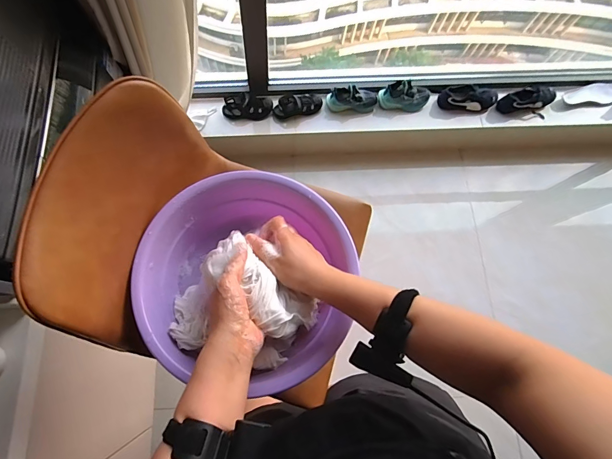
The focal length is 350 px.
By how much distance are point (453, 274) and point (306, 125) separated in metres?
0.816

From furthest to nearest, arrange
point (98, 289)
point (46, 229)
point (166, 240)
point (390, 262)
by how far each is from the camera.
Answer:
point (390, 262) > point (166, 240) > point (98, 289) > point (46, 229)

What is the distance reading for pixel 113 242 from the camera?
44.5cm

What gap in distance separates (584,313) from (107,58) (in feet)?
5.956

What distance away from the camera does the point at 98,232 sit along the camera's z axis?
0.415m

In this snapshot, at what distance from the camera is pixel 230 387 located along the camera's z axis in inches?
14.42

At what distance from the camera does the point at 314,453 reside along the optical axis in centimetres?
39.0

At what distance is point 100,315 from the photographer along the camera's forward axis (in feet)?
1.372

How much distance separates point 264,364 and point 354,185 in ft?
3.591

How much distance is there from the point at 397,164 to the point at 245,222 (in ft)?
3.856

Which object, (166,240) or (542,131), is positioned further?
(542,131)

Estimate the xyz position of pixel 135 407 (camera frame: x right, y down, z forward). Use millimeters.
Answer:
(-479, 496, 937)

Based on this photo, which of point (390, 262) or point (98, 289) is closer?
point (98, 289)

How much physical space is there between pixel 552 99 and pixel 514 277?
0.698m

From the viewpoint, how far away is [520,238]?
155.0 centimetres

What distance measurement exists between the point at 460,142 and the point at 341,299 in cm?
137.7

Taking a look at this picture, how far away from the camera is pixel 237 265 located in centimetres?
43.2

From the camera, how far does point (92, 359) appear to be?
0.896m

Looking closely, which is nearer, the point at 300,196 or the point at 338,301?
the point at 338,301

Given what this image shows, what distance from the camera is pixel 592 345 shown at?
1.415m

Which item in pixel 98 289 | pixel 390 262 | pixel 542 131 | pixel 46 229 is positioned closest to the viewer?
pixel 46 229

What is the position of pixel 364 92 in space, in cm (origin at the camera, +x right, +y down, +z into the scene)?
(21.5, -52.0, 136.8)

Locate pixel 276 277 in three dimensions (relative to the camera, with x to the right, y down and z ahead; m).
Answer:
(-0.042, 0.064, 0.468)
